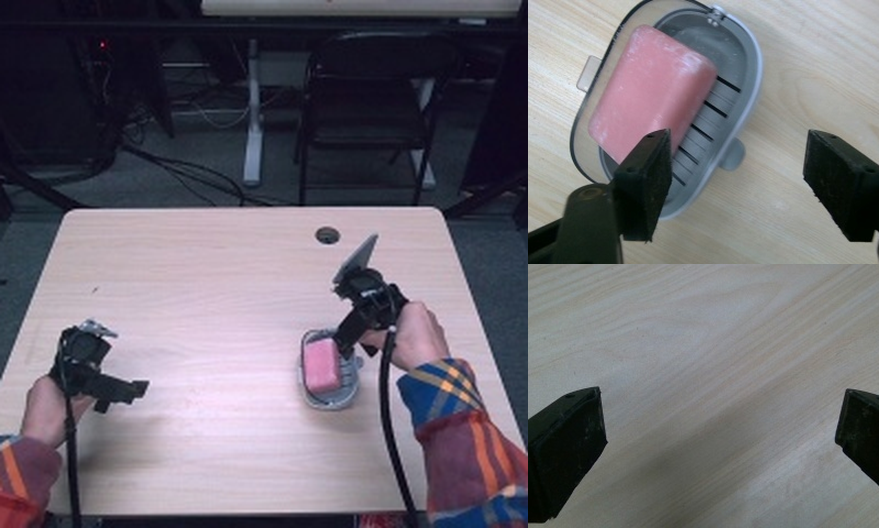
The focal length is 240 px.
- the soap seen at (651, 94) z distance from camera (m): 0.158
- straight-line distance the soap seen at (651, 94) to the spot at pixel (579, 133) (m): 0.082
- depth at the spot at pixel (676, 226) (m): 0.209
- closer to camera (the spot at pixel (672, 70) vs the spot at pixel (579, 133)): spot at pixel (672, 70)
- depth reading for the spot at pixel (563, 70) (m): 0.190
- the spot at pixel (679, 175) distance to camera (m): 0.184
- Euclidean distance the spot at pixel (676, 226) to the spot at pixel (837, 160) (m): 0.167
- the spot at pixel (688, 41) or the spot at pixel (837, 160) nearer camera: spot at pixel (837, 160)
